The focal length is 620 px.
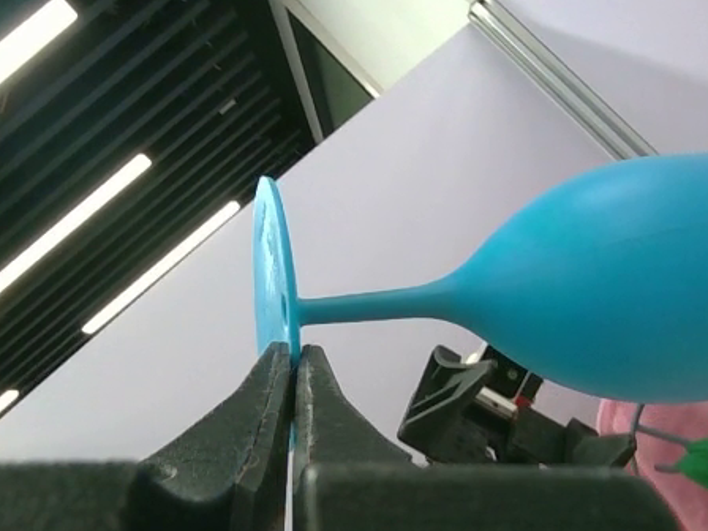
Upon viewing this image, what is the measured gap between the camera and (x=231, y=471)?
75mm

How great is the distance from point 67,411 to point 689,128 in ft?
2.881

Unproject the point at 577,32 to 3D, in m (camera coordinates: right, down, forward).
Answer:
(0.279, -0.292, 0.789)

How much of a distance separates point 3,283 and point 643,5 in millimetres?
2614

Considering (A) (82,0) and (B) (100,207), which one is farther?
(B) (100,207)

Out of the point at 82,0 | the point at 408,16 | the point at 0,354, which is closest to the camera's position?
the point at 408,16

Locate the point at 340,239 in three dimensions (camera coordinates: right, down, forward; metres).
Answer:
(-0.020, -0.035, 0.851)

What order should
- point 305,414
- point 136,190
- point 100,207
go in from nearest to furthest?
point 305,414 → point 100,207 → point 136,190

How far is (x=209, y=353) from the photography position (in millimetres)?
833

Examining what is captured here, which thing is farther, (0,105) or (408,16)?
(0,105)

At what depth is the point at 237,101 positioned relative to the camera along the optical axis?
9.444 ft

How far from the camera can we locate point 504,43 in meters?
0.879

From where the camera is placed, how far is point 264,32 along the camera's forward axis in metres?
2.499

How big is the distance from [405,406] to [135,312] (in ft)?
1.302

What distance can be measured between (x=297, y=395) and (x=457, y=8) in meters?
1.281

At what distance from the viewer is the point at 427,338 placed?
2.680 feet

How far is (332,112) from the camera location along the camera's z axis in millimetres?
3039

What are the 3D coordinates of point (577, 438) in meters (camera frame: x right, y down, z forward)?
(0.162, 0.126, 0.451)

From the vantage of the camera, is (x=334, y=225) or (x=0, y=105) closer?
(x=334, y=225)

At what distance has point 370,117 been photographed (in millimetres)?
882

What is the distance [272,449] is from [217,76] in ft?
8.903

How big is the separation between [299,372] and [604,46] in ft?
2.512

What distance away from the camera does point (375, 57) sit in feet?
6.144
